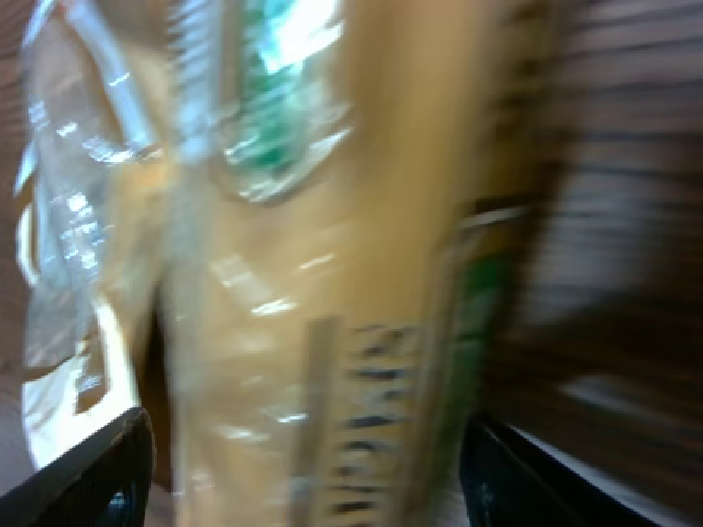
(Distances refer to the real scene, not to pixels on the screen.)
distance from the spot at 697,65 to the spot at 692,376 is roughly 5 cm
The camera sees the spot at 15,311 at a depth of 24 cm.
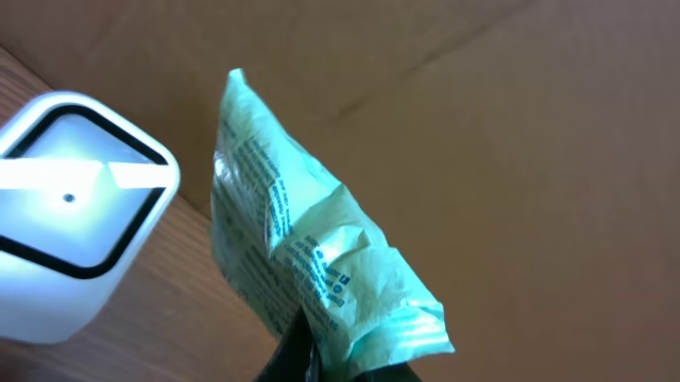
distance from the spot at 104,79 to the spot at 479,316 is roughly 31 cm
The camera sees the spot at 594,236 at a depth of 28 cm.
